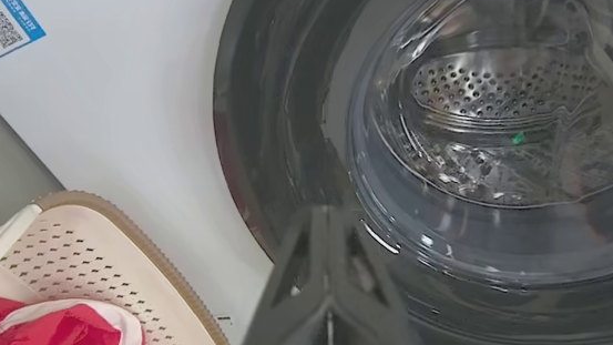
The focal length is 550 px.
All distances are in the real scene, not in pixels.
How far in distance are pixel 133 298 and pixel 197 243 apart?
8.1 centimetres

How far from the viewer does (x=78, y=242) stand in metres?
0.49

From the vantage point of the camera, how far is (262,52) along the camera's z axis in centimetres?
39.3

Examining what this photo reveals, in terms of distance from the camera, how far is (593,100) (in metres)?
0.41

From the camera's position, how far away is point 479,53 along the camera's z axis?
406 mm

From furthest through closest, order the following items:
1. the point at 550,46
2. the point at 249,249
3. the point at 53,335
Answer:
the point at 249,249 > the point at 53,335 > the point at 550,46

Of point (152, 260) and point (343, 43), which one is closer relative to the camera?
point (343, 43)

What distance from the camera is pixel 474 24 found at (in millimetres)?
388

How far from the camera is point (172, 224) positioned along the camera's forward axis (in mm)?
556

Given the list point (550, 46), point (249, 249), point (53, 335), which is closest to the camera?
point (550, 46)

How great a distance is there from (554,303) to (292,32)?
33.2 cm

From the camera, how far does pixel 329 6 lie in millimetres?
368

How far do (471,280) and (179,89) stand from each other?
30.8 centimetres

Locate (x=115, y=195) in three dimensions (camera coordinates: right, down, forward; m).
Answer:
(-0.191, 0.022, 0.549)

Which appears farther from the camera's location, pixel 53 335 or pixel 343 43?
pixel 53 335

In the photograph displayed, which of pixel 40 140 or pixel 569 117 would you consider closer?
pixel 569 117

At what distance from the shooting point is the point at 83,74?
18.21 inches

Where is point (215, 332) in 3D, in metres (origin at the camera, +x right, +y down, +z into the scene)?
(-0.090, 0.158, 0.548)

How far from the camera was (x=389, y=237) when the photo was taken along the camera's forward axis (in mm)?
479

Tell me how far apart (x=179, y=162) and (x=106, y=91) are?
8.8 centimetres

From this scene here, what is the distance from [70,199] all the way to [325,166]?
7.99 inches

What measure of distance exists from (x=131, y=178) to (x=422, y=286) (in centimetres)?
29.4

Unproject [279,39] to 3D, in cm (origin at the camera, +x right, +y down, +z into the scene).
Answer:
(-2.0, -9.7, 38.5)
